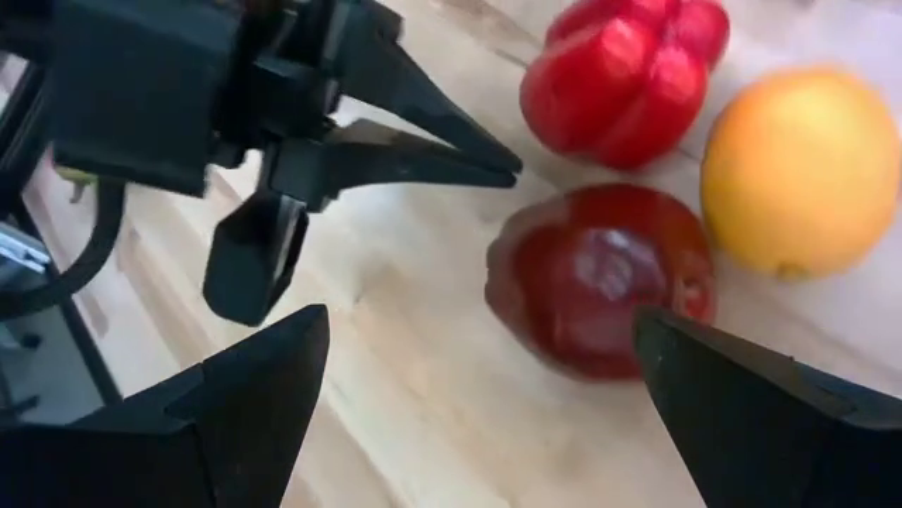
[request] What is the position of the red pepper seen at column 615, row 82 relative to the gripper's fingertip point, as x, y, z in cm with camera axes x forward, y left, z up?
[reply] (4.7, -4.6, 7.6)
